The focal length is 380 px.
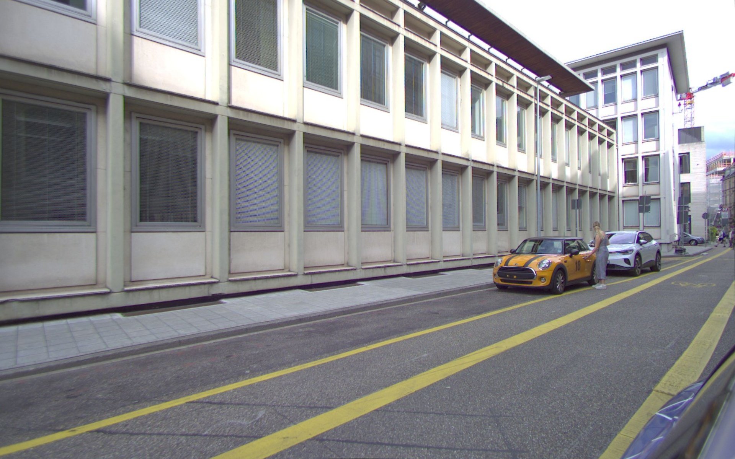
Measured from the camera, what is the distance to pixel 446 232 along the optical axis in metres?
14.1

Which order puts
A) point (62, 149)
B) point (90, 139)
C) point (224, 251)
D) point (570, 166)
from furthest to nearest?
point (570, 166), point (62, 149), point (224, 251), point (90, 139)

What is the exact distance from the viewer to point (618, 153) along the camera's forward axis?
27935mm

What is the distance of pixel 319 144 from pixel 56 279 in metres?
6.34

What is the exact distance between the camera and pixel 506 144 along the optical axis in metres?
17.3

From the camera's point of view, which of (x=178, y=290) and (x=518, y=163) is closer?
(x=178, y=290)

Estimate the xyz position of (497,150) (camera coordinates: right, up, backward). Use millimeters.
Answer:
(5733, 3057, -16146)

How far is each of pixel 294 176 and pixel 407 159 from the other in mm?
4662

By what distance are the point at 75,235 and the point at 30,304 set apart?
1.26 meters

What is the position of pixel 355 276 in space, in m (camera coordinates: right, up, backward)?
(-0.19, -1.38, -10.68)

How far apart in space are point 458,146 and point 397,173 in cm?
386

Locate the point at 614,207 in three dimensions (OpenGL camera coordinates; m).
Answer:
(18.51, 1.23, -27.91)

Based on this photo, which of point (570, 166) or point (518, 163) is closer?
point (518, 163)

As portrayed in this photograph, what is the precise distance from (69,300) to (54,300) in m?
0.20

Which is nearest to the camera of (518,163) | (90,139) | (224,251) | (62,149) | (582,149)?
(90,139)

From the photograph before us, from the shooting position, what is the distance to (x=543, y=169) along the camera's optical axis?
19953mm

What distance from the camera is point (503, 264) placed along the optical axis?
10.1m

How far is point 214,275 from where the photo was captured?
327 inches

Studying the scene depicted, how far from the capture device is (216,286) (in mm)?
8064

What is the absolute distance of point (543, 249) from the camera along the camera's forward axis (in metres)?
11.5

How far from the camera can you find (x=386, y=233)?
39.4ft

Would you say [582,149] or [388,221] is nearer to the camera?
[388,221]

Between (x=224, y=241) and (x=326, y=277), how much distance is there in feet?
9.46
